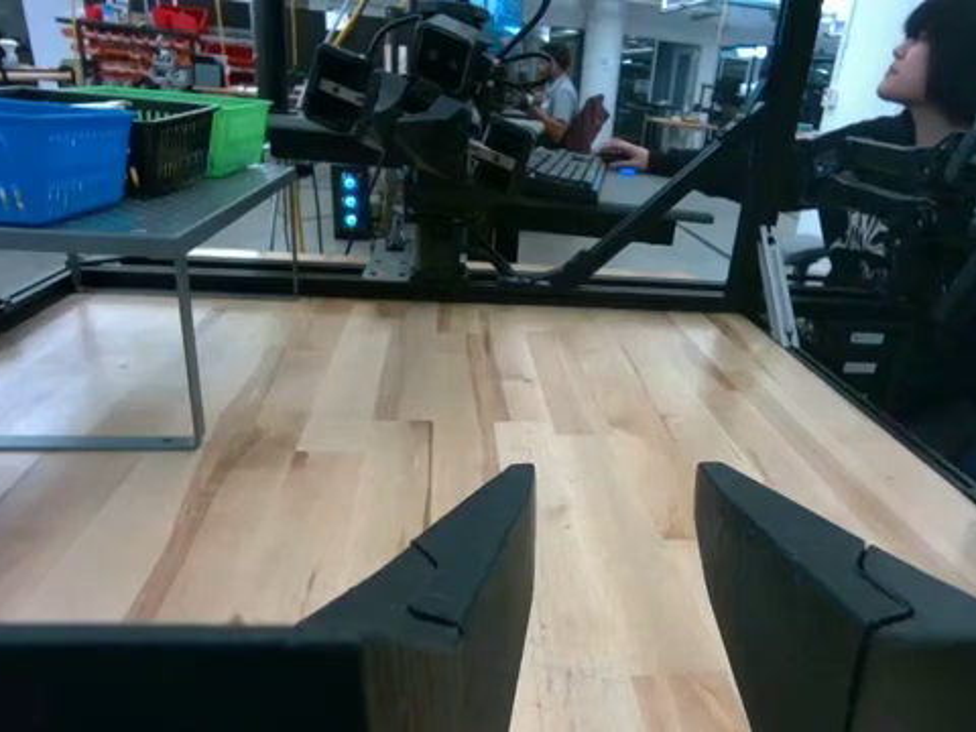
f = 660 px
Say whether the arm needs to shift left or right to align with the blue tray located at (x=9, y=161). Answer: left
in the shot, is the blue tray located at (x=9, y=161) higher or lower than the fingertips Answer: higher
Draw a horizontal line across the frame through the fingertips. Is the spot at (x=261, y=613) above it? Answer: no
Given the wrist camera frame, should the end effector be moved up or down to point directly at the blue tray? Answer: up
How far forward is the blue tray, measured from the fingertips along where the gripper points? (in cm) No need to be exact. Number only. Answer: 26
